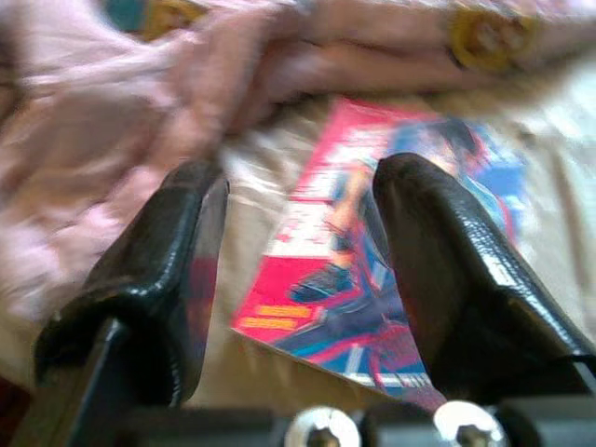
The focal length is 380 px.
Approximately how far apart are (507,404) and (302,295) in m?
0.167

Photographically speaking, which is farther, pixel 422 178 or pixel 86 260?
pixel 86 260

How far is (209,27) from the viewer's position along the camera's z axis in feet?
0.858

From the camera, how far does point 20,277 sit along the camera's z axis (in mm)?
226

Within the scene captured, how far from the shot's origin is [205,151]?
25.8 centimetres

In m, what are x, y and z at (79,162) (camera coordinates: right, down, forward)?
(-0.142, -0.038, 0.246)

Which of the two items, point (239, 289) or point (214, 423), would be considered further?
point (239, 289)

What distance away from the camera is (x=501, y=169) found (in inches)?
10.07

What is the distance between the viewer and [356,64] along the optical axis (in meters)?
0.295

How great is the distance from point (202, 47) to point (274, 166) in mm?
96

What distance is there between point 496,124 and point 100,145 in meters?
0.288

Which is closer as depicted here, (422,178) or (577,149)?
(422,178)

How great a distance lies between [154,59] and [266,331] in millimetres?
199

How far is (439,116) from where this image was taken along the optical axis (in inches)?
11.39

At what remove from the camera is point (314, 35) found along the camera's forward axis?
0.288 m

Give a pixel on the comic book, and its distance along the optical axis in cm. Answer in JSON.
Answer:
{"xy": [372, 271], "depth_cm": 22.1}

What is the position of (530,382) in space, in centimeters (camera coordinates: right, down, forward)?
(4.1, 2.8, 6.4)

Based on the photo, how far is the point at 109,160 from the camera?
0.250m
